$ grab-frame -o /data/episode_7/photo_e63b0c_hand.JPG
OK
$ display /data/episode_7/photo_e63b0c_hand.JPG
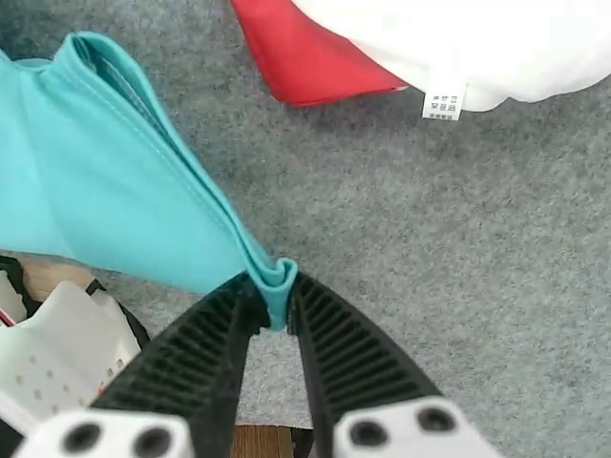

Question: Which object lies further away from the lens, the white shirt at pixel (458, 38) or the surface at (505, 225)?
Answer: surface at (505, 225)

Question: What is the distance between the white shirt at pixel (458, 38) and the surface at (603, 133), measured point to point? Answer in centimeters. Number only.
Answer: 13.5

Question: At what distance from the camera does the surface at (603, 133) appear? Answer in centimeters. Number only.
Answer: 23.0

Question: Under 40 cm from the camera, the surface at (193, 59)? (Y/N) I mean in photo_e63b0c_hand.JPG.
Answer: Y.

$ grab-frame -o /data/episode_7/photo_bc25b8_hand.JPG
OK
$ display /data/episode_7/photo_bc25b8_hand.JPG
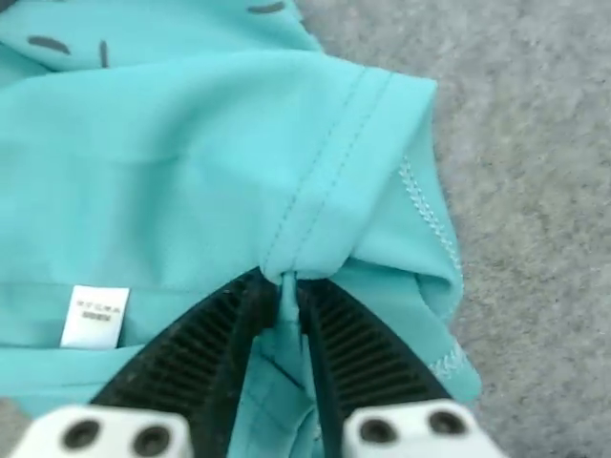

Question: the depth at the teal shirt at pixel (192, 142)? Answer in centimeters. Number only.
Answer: 12.9

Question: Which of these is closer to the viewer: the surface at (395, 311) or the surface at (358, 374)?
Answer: surface at (358, 374)

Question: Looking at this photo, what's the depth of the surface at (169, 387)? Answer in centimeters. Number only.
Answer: 8.6

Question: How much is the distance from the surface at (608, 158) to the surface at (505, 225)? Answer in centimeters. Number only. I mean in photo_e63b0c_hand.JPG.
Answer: 6.4

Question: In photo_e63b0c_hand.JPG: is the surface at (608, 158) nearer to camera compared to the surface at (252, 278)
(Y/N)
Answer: N.

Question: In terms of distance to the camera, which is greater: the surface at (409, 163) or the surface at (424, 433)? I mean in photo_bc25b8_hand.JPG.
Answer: surface at (409, 163)

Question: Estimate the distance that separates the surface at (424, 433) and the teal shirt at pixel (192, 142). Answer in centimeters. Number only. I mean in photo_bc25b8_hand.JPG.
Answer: 9.7

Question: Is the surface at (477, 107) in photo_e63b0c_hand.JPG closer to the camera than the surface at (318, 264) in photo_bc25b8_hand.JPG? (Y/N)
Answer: N.

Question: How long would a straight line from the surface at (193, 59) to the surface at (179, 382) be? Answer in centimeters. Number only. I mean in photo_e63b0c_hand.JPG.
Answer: 15.5

